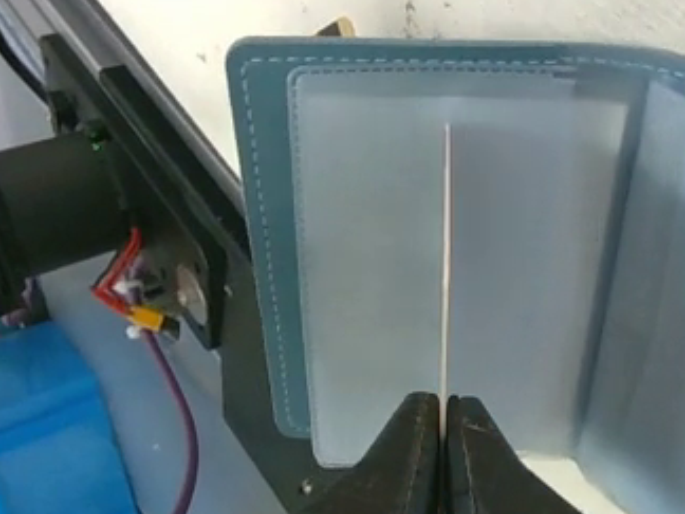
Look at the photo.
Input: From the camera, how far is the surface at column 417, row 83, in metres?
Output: about 0.151 m
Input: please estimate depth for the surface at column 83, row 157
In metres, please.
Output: about 0.422 m
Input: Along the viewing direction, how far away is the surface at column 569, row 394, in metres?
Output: about 0.172 m
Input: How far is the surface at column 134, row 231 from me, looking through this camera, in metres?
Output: about 0.436 m
